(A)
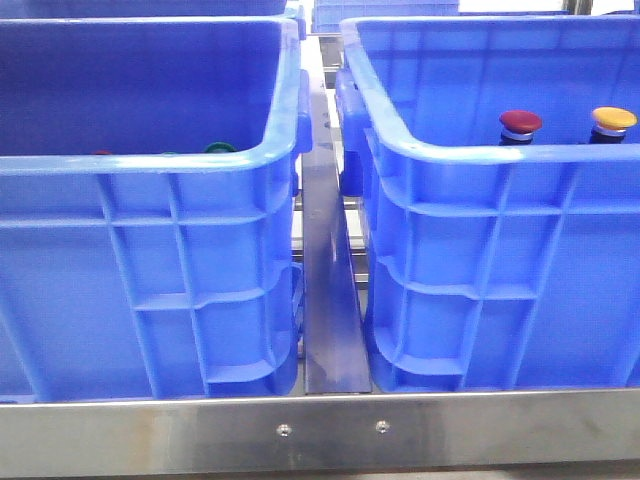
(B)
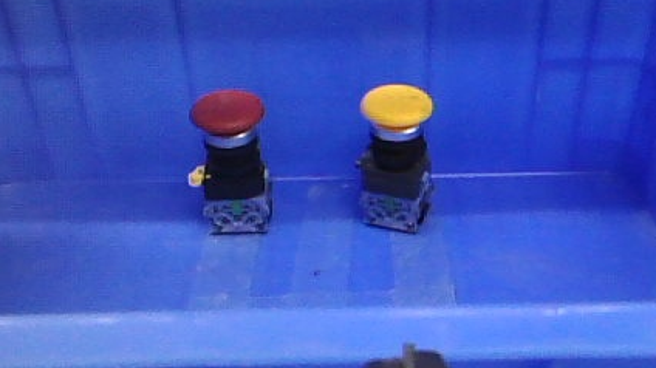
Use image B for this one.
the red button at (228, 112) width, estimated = 37 millimetres
